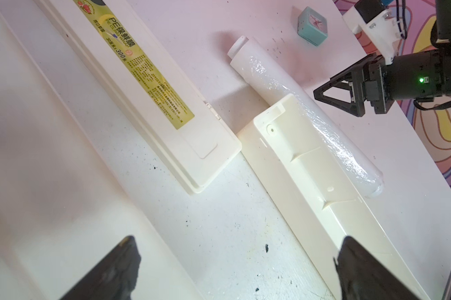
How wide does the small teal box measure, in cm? 7.5
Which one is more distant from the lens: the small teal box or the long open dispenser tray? small teal box
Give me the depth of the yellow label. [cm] 28.4
